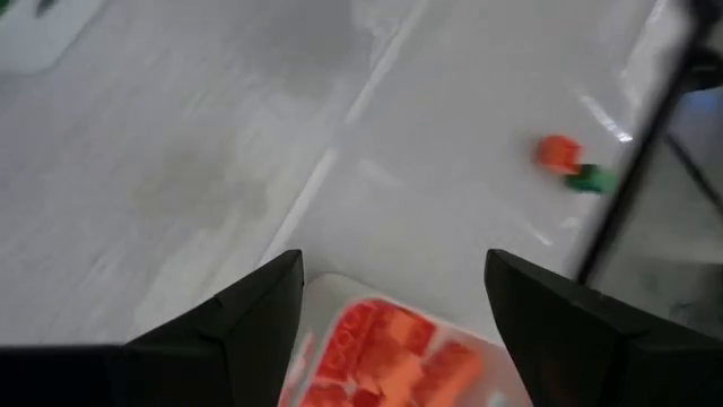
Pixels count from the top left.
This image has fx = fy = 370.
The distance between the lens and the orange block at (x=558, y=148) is 0.378 m.
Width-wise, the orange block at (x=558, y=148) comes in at 0.041 m.
